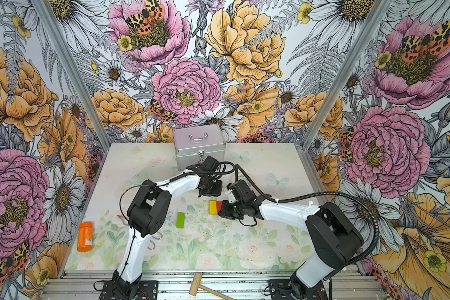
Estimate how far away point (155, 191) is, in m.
0.591
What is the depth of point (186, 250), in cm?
84.7
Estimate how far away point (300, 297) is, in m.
0.687
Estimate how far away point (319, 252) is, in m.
0.500
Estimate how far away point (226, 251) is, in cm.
84.9
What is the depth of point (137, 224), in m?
0.592
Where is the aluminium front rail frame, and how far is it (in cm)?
(224, 293), 76.3 cm
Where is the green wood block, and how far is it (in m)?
(181, 217), 0.939 m
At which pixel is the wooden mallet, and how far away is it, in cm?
(196, 286), 75.1 cm
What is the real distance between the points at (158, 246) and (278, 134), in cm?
90.9
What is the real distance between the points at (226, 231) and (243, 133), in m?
0.584
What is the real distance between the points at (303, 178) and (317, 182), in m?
0.090
